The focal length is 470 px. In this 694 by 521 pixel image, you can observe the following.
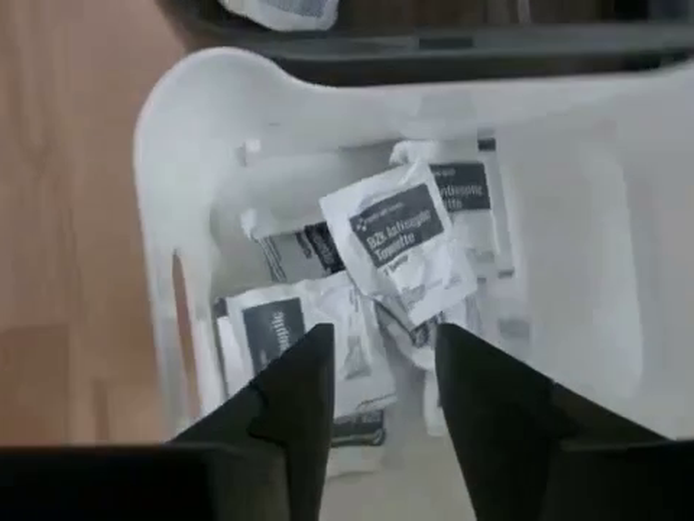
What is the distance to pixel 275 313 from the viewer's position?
15.3 centimetres

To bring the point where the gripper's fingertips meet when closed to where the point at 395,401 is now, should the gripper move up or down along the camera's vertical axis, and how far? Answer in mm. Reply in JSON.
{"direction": "down", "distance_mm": 33}

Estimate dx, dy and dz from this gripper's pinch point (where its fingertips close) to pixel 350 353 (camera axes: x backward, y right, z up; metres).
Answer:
(-0.051, -0.009, -0.013)

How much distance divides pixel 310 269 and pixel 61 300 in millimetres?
87

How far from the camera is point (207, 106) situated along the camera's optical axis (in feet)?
0.338

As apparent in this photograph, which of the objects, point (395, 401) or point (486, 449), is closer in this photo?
point (486, 449)

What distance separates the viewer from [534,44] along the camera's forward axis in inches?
4.91

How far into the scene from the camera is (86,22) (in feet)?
0.539

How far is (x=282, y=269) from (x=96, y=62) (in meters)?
0.099

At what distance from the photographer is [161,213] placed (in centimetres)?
9.7

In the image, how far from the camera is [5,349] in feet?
0.519

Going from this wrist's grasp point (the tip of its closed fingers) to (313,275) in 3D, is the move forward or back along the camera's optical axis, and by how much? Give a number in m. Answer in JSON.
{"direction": "forward", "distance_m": 0.053}

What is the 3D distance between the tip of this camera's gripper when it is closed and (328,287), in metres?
0.049

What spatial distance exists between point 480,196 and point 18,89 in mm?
171

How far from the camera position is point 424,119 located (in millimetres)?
163

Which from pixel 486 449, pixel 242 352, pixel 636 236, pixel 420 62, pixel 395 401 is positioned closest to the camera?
pixel 486 449

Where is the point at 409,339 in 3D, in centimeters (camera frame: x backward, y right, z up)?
(-16.8, 2.3, -2.8)

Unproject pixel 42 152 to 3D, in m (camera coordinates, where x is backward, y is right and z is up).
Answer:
(-0.161, -0.106, 0.037)

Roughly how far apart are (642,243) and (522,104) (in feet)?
0.295

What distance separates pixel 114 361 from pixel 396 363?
10.1 centimetres

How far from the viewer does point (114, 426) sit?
16.5 cm

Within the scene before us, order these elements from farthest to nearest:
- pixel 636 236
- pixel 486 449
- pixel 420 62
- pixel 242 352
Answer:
pixel 636 236 > pixel 242 352 > pixel 420 62 > pixel 486 449

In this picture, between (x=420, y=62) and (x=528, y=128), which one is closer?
(x=420, y=62)

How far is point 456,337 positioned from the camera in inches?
3.75

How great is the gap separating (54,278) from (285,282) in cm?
8.1

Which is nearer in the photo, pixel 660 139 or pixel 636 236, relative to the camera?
pixel 660 139

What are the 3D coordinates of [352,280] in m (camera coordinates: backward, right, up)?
(-0.158, 0.002, -0.007)
